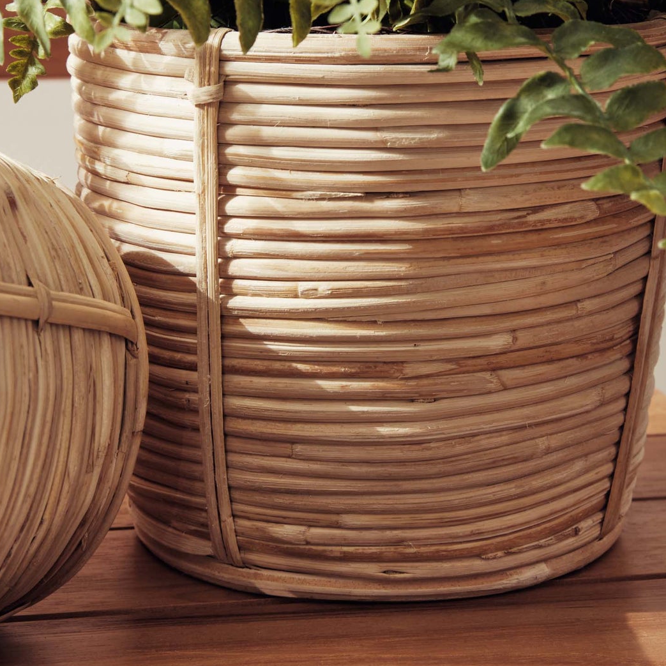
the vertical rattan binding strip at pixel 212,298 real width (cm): 1.1
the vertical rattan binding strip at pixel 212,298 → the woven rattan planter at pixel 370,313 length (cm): 7.7
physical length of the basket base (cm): 22.4
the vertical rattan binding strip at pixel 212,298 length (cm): 24.9
